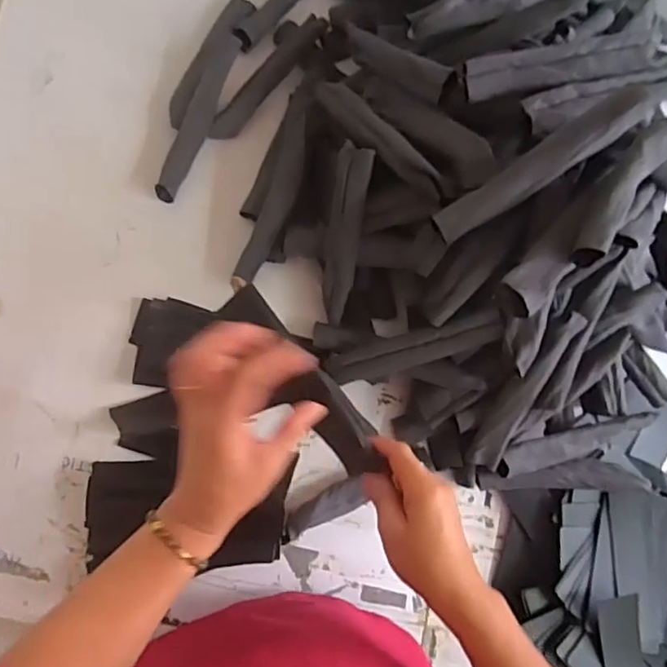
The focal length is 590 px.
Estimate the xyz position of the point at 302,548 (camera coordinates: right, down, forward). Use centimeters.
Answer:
(-3.6, 23.3, 62.3)

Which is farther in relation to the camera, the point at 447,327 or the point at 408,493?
the point at 447,327

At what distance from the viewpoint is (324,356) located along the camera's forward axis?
25.68 inches

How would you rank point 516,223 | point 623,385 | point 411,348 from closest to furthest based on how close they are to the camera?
point 516,223
point 411,348
point 623,385

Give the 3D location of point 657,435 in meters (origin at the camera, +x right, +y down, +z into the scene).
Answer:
(0.377, 0.121, 0.715)

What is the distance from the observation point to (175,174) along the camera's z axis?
65.0cm

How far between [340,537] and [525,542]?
20.6 cm

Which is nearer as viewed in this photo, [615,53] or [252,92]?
[615,53]

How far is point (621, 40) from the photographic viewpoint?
57.2 cm

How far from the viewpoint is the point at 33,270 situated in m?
0.62

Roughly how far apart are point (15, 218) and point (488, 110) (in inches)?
19.76

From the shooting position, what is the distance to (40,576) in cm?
56.5

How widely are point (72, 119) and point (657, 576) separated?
81.8 centimetres

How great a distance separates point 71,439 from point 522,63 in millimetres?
565

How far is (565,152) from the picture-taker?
0.51 meters

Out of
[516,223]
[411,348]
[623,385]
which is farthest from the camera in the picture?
[623,385]

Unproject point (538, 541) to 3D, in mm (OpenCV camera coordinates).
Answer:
(221, 229, 648)

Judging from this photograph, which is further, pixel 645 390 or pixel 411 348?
pixel 645 390

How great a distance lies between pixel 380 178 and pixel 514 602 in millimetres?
472

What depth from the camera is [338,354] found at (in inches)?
25.22

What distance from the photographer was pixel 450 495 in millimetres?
453

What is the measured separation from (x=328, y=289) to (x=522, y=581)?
382 mm

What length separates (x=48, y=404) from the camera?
1.956ft
